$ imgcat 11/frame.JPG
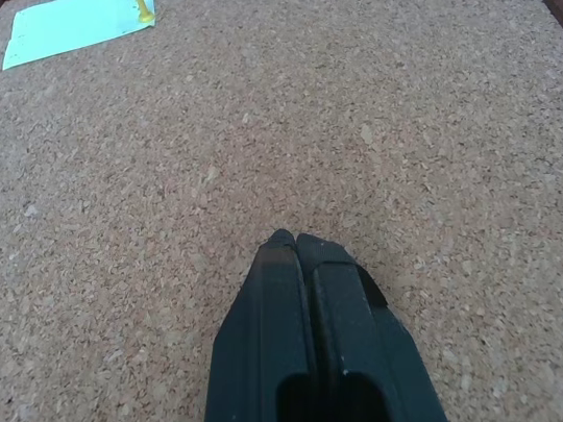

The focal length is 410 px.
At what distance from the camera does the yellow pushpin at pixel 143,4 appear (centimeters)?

20.0 centimetres

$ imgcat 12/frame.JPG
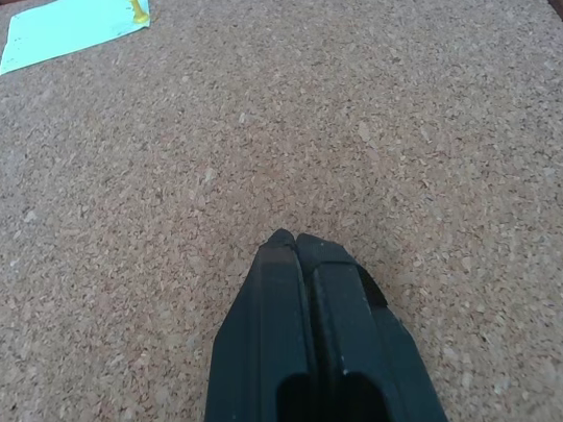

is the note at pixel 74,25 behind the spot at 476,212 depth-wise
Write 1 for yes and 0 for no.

1

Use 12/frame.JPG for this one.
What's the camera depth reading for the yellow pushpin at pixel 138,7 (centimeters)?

19.7 centimetres

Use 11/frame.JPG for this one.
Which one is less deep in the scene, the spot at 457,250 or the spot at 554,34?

the spot at 457,250

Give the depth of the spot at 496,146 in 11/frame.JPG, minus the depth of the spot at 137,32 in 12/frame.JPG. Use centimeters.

-6.6 centimetres

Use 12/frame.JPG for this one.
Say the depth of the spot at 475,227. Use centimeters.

10.3 centimetres

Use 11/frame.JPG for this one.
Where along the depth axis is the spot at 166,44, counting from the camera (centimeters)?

17.5 centimetres

